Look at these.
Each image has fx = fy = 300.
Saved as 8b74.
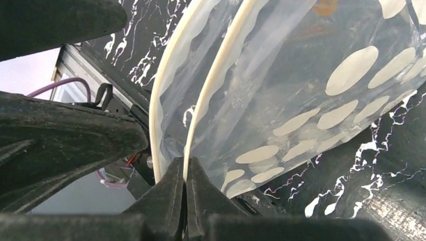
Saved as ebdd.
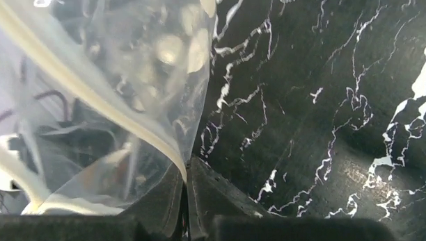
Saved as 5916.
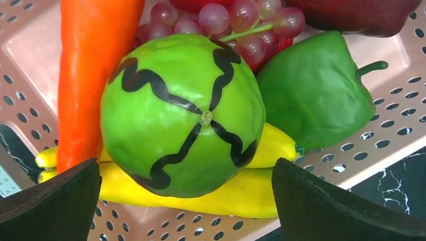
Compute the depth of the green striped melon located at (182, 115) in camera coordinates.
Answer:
about 113 millimetres
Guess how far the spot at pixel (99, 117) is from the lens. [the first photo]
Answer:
about 96 millimetres
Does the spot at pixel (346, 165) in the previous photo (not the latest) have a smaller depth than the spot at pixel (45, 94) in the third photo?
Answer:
nope
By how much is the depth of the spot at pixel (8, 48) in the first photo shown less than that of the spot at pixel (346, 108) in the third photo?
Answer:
28 millimetres
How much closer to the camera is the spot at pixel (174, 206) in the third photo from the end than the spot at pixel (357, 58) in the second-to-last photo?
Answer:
193 millimetres
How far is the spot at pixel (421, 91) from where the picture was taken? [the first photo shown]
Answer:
about 272 millimetres
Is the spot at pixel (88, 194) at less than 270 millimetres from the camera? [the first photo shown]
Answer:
nope
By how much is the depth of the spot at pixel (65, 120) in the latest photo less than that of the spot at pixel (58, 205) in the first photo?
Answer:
487 millimetres
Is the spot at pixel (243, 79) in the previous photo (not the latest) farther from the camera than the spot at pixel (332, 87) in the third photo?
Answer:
yep
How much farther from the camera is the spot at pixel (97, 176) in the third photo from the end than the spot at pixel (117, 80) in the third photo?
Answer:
433 millimetres
